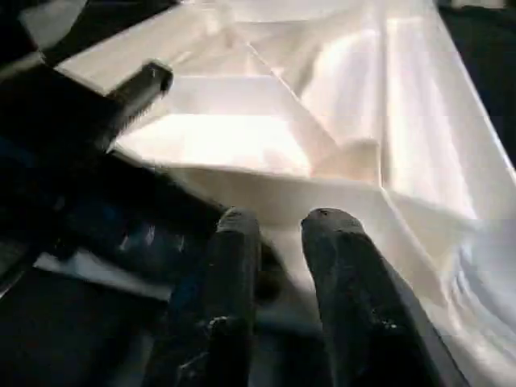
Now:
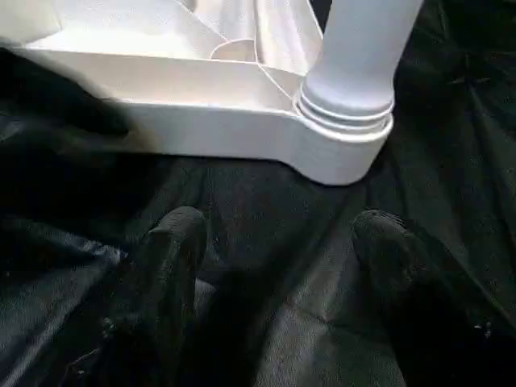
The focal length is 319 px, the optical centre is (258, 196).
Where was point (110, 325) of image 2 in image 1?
on the gripper
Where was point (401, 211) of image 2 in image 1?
out of view
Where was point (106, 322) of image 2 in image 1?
on the gripper
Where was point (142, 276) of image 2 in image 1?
on the gripper
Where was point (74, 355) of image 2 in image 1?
on the gripper
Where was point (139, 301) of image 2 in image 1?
on the gripper
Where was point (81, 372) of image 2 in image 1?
on the gripper
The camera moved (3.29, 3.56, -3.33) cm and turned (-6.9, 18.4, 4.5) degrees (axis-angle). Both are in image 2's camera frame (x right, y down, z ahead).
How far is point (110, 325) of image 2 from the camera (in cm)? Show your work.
Match in image 1: it moves with the camera, so can't triangulate
Estimated depth ≈ 6.0 cm
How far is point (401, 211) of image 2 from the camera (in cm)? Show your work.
Match in image 1: out of view, so can't triangulate
Estimated depth ≈ 20.4 cm
